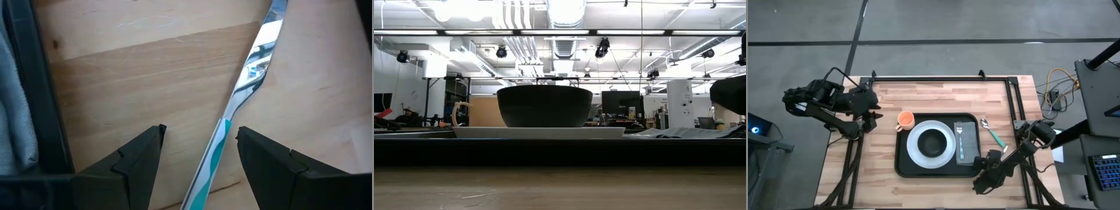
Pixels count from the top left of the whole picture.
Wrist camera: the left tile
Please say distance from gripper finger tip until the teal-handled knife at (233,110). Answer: The teal-handled knife at (233,110) is 22 mm away.
